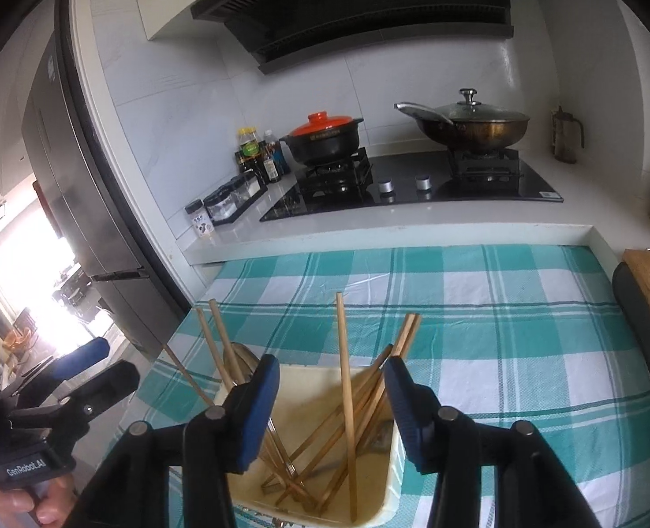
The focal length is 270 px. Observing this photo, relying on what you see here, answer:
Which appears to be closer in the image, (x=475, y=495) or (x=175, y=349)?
(x=475, y=495)

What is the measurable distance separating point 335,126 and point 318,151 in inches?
3.42

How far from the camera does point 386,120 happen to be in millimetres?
884

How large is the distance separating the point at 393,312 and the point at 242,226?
1.660 feet

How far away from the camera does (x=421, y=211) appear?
520mm

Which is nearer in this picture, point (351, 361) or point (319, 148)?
point (351, 361)

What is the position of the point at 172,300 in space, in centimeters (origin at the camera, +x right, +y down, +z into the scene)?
(-52.6, 11.5, 82.3)

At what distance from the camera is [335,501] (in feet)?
0.62

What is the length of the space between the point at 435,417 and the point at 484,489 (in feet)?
0.76

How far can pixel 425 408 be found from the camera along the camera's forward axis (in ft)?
0.26

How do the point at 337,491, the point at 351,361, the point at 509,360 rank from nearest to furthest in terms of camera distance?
the point at 337,491 < the point at 509,360 < the point at 351,361

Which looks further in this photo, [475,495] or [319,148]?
[319,148]

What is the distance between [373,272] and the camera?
1.602 ft

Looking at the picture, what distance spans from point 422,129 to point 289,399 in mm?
691

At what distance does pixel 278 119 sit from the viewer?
0.99 meters

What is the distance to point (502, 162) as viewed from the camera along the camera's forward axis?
544 millimetres

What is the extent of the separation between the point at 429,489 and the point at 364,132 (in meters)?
1.05

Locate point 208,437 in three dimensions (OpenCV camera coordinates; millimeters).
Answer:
(-35, 50, 63)

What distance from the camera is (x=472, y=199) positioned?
507 millimetres

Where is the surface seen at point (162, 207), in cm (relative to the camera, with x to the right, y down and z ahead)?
(-46.8, -17.1, 67.1)

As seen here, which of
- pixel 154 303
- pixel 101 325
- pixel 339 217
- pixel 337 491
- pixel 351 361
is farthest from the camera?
pixel 101 325

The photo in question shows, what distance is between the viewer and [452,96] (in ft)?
2.44

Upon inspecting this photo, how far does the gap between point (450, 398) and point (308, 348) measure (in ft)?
0.71
